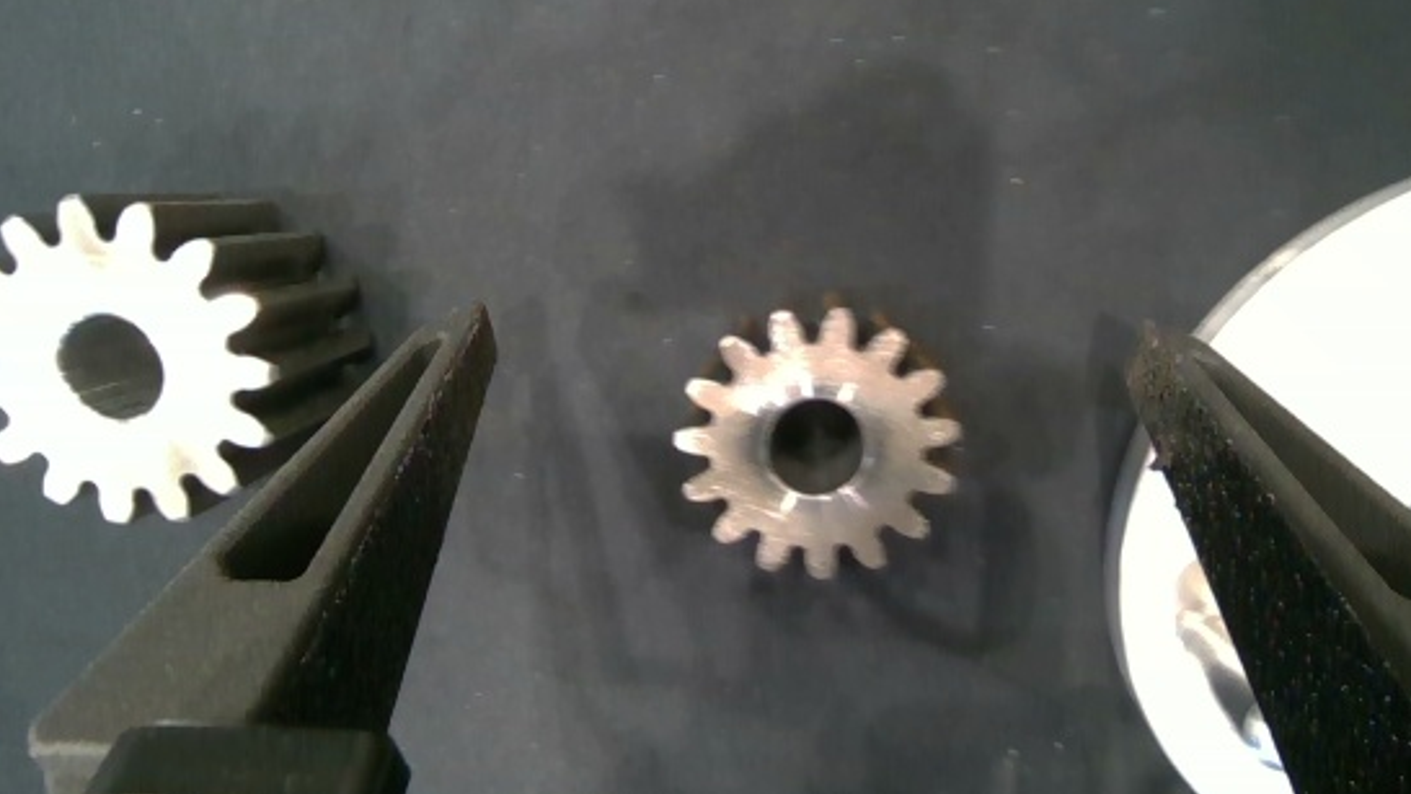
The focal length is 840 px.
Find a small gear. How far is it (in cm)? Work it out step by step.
Location: (812, 391)
Edges: (798, 547), (841, 308)
Size in the image = √((841 − 798)² + (547 − 308)²) = 243 px
Actual size ≈ 3.8 cm
Depth = focal length × actual size ÷ size in the image = 840 × 3.8 ÷ 243 = 13.1 cm
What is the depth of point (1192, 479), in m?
0.11
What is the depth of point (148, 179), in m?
0.15
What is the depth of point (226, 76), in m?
0.15
